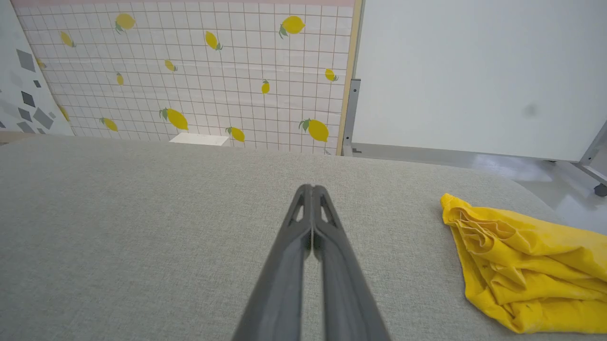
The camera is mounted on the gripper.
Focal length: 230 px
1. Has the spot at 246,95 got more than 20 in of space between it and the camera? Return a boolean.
true
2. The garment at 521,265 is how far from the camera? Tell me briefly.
8.0 in.
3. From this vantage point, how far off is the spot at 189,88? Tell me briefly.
About 35.2 in.
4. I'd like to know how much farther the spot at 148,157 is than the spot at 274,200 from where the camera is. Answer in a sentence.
It's 3.6 in deeper.
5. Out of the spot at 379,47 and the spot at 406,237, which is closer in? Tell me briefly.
The spot at 406,237, I think.
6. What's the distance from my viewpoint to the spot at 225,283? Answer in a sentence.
I'd say 8.3 in.
